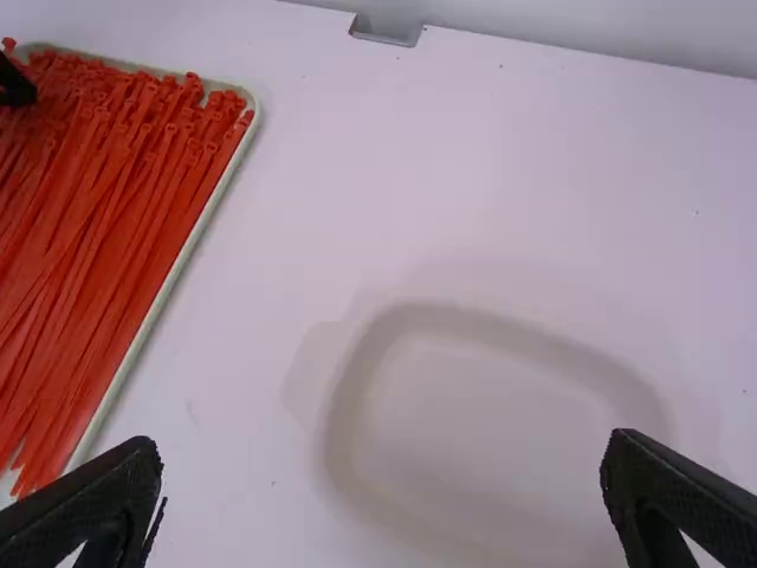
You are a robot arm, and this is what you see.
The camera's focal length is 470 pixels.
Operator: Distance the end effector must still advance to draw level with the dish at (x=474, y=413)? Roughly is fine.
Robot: 16 centimetres
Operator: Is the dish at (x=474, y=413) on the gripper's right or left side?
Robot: Right
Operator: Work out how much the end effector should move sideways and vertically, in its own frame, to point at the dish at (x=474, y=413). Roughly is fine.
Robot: Right 6 centimetres; down 12 centimetres
